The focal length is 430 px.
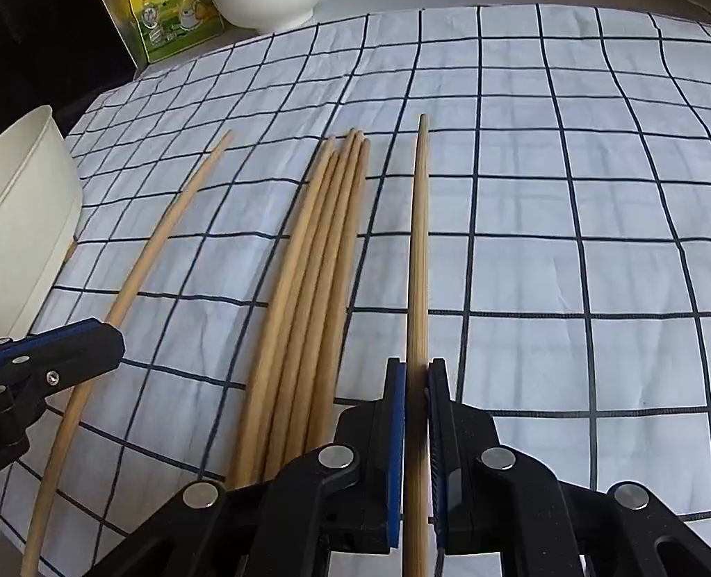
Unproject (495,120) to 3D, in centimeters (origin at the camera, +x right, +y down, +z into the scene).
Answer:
(7.8, -9.7, 22.2)

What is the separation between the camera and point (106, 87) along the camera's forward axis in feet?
1.621

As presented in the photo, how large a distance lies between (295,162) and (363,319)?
0.117 m

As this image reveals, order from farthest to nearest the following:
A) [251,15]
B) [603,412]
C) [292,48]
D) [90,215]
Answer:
[251,15], [292,48], [90,215], [603,412]

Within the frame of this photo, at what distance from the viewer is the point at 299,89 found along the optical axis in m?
0.298

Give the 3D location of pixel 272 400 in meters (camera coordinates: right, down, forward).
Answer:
(-0.032, 0.042, 0.155)

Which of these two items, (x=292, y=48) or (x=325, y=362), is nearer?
(x=325, y=362)

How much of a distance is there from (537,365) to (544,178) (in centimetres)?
9.8

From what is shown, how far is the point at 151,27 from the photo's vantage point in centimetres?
45.6

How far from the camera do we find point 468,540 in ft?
0.211

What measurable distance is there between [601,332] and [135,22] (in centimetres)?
64.0

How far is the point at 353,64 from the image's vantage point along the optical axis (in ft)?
0.984

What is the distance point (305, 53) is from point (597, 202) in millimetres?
271

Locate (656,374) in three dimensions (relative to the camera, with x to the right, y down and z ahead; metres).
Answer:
(0.106, 0.032, 0.123)

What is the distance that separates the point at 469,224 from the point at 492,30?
19.4 cm

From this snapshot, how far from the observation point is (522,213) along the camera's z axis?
179 mm

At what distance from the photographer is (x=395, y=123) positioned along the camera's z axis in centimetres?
24.0

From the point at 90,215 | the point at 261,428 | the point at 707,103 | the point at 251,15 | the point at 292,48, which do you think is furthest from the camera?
the point at 251,15

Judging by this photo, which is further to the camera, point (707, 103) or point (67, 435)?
point (707, 103)

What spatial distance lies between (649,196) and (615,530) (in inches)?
6.68

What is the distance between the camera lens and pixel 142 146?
0.326m

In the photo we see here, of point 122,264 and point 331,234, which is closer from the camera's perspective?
point 331,234

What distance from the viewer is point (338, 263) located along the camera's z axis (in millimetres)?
185
